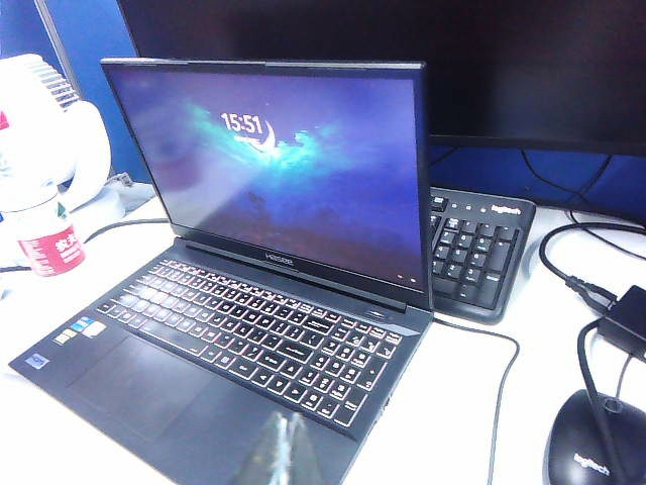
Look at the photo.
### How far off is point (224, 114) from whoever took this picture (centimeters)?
43.3 cm

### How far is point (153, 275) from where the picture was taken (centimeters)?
56.2 cm

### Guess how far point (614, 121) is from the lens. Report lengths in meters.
0.409 m

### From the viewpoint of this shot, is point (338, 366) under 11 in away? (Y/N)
N

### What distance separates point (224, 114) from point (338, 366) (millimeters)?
255 mm

